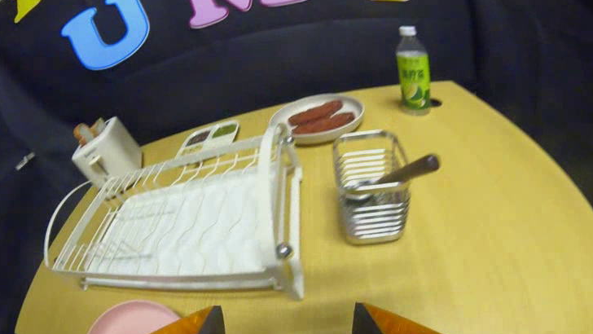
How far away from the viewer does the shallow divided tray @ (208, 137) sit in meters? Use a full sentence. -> From the viewpoint of this photo, the shallow divided tray @ (208, 137) is 0.633 metres away.
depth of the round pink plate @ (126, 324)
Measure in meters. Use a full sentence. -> The camera is separated from the round pink plate @ (126, 324) by 0.233 metres.
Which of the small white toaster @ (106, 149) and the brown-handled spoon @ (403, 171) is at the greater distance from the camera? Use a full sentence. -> Comparing the small white toaster @ (106, 149) with the brown-handled spoon @ (403, 171), the object at greater depth is the small white toaster.
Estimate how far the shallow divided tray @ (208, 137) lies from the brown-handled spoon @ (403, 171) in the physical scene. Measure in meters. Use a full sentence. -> Measured in 3D, the distance from the brown-handled spoon @ (403, 171) to the shallow divided tray @ (208, 137) is 0.531 metres.
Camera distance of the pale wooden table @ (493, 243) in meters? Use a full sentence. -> From the viewpoint of this photo, the pale wooden table @ (493, 243) is 0.232 metres away.
